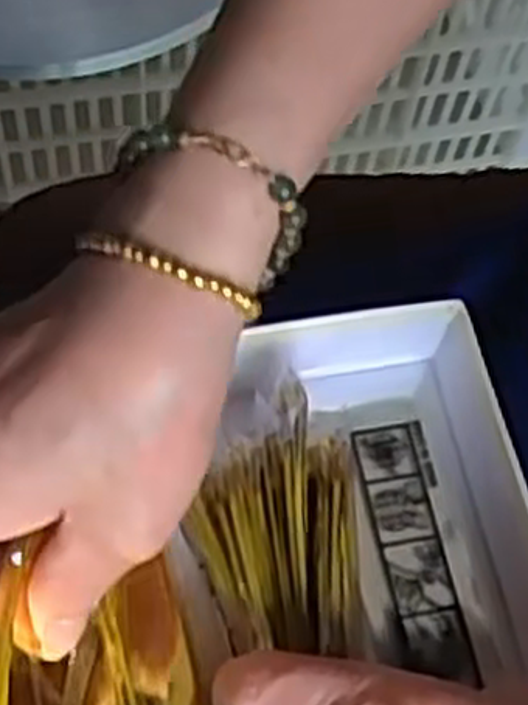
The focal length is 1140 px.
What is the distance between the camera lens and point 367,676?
298 millimetres

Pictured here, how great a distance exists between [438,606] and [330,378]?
3.29 inches

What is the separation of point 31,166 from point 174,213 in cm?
67.9

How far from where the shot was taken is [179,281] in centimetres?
26.4

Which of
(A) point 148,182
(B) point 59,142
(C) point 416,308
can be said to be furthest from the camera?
(B) point 59,142

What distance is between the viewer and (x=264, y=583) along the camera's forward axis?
0.330 metres

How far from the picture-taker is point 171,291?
0.866 feet

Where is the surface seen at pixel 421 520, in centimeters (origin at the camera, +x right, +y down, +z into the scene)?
(5.1, 5.4, 38.0)

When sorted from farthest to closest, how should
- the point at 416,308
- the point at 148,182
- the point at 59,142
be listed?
the point at 59,142 → the point at 416,308 → the point at 148,182

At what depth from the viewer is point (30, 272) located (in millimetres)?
528

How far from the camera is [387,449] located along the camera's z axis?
1.272 ft

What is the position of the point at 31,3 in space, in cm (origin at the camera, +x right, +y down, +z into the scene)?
(-14.2, -21.3, 68.0)

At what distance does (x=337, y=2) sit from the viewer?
292 millimetres

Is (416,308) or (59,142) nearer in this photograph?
(416,308)

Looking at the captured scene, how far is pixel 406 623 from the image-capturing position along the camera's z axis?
1.203 ft

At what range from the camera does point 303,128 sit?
0.276 meters

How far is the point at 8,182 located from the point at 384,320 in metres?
0.631

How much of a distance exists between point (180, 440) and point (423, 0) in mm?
134

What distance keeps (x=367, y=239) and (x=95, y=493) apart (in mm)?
264

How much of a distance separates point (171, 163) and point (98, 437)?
6.8 centimetres

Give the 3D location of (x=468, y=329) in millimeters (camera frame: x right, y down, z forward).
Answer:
(64, -8, 368)
